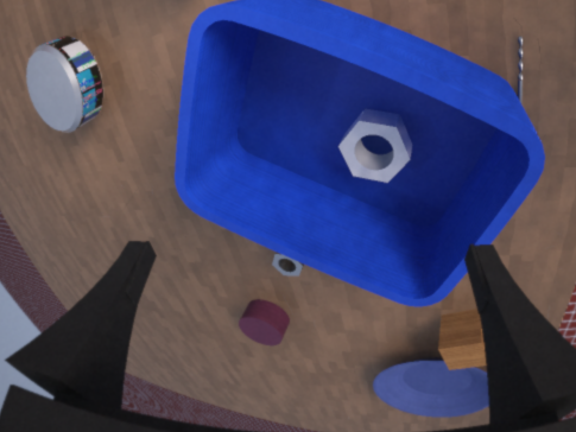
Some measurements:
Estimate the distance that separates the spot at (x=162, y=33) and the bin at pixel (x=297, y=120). around 12.2 cm
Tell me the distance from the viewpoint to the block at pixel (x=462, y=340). around 28.1 cm
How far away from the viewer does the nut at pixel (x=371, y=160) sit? around 23.4 cm
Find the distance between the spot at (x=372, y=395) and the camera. around 45.4 cm
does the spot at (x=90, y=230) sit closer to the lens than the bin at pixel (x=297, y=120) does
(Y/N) N
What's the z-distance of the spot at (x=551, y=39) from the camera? around 15.6 cm
